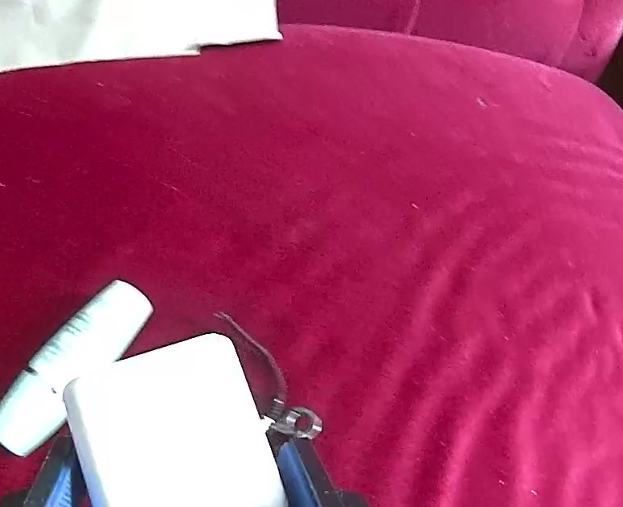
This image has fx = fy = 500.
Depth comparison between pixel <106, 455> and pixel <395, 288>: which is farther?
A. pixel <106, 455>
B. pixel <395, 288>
B

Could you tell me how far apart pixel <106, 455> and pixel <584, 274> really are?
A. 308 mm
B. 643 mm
A

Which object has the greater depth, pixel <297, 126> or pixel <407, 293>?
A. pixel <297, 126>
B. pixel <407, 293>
A

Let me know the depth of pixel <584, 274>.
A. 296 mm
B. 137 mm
A

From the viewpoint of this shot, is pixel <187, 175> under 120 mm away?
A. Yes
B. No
B

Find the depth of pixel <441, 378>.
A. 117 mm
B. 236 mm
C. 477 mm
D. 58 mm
B

